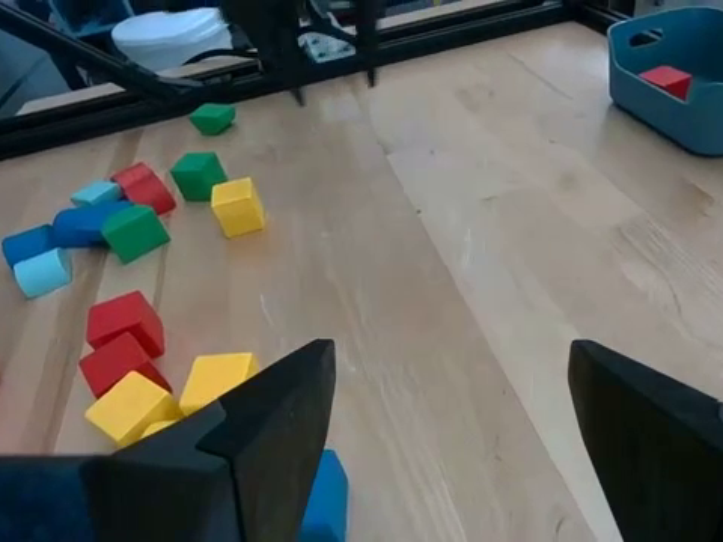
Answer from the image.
L/R offset from the jaws to the blue block seen at (23, 246): Left: 29.9 cm.
jaw tips to the blue block seen at (23, 246) forward along the gripper's pointing direction: 25.1 cm.
